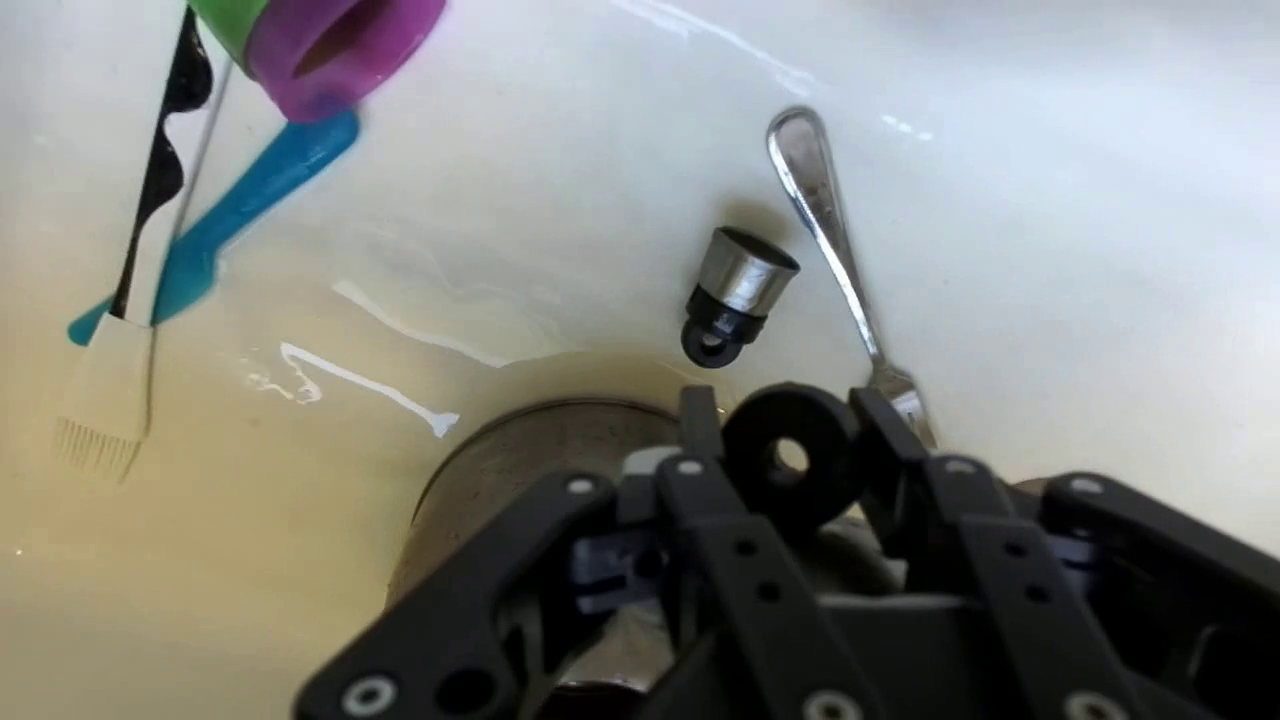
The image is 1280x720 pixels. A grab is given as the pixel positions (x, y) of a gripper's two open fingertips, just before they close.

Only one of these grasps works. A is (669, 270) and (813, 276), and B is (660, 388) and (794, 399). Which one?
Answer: A

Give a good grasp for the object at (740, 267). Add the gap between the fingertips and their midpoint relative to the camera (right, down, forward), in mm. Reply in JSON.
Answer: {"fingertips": [[669, 275], [776, 323]], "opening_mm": 57, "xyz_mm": [37, -29, 342]}

